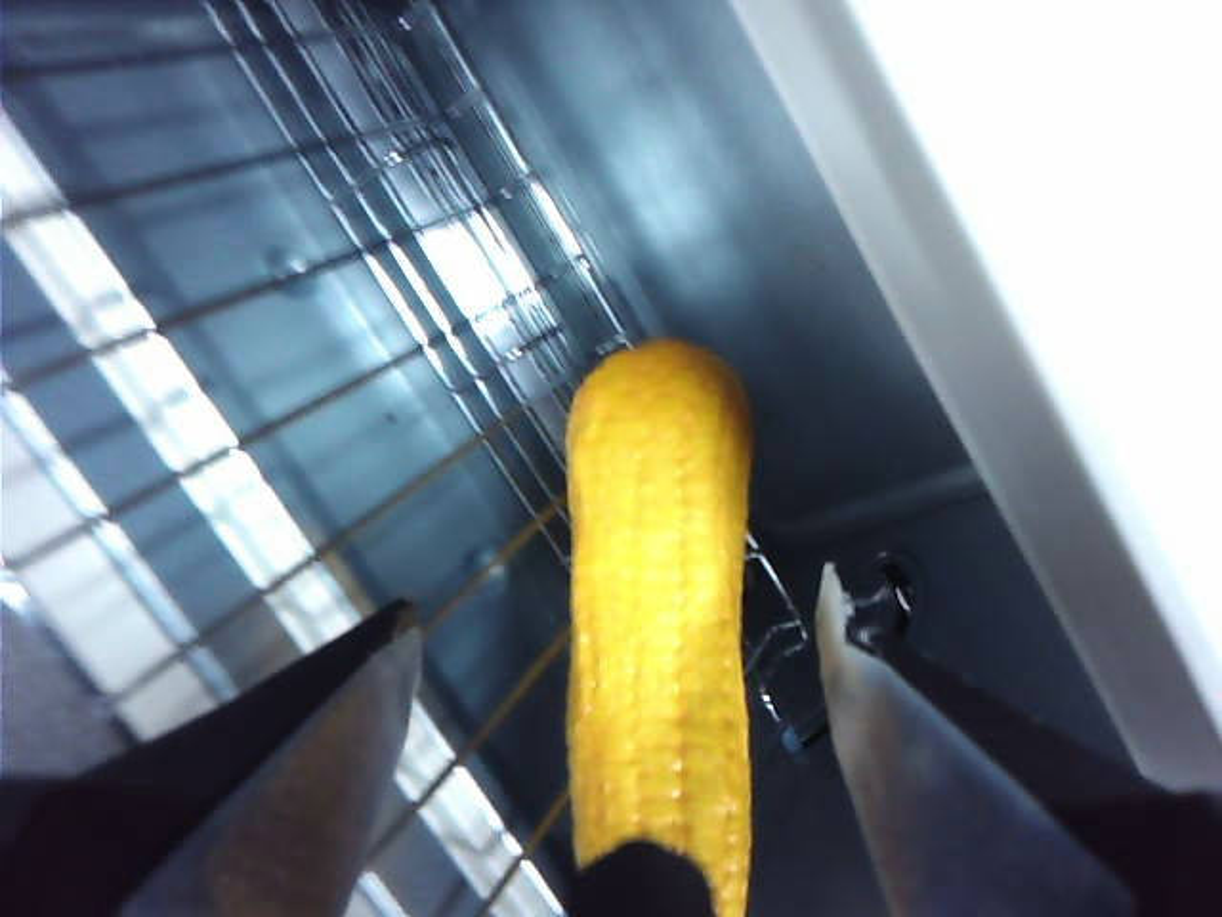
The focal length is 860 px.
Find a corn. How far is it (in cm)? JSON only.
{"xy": [659, 612], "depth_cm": 14.1}
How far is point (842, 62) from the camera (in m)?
0.089
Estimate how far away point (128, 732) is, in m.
0.183
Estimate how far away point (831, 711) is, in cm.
12.7
